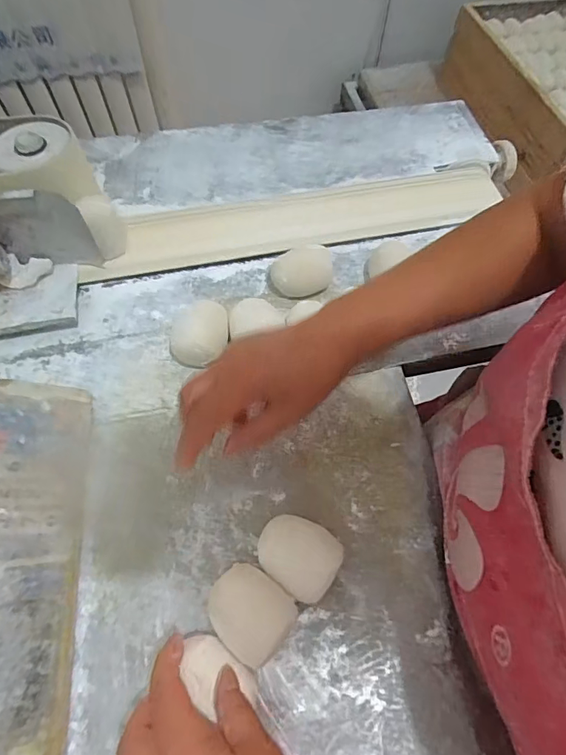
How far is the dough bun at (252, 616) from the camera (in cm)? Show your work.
Edges: (215, 581), (281, 643)
Physical size ~ 6.6 cm
Size in pixels = sqrt((281 - 215)**2 + (643 - 581)**2) = 91 px
Focal length ~ 450 px
Distance = focal length * physical size / size in pixels = 450 * 6.6 / 91 = 32.6 cm
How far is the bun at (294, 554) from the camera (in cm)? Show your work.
Edges: (265, 524), (332, 583)
Physical size ~ 6.9 cm
Size in pixels = sqrt((332 - 265)**2 + (583 - 524)**2) = 89 px
Distance = focal length * physical size / size in pixels = 450 * 6.9 / 89 = 34.9 cm
